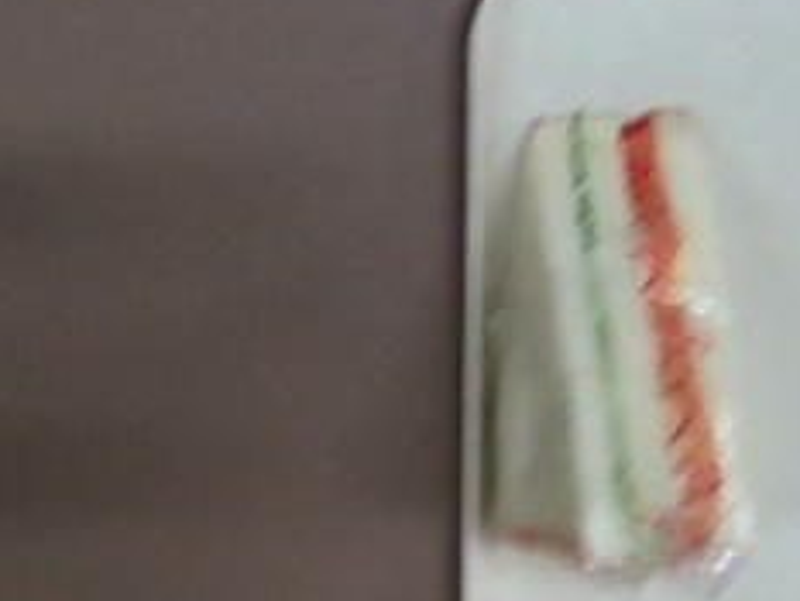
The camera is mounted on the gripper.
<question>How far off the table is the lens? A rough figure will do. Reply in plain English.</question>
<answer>The camera is at 427 mm.</answer>
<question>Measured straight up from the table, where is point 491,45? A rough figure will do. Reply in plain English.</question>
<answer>Its height is 0 mm.</answer>
